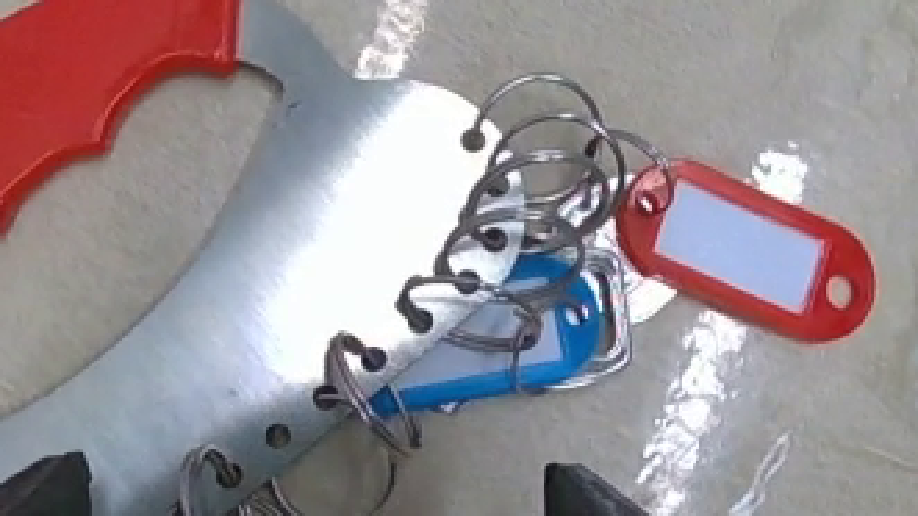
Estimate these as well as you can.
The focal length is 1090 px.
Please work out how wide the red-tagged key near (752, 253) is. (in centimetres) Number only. 2.2
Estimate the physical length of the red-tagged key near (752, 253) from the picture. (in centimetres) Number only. 4.9
